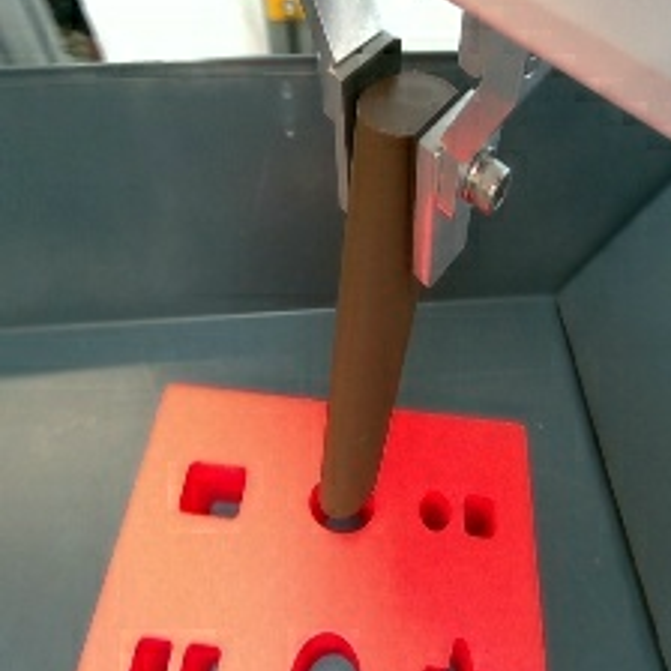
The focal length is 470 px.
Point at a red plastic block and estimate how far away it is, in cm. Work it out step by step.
Location: (226, 582)
Endpoints: (118, 543), (534, 543)
Span in the image = 534 - 118 = 416 px
True span ≈ 23.0 cm
Distance = focal length * true span / span in the image = 470 * 23.0 / 416 = 26.0 cm
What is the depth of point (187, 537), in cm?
25.7
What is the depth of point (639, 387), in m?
0.323
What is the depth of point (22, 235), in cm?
34.2
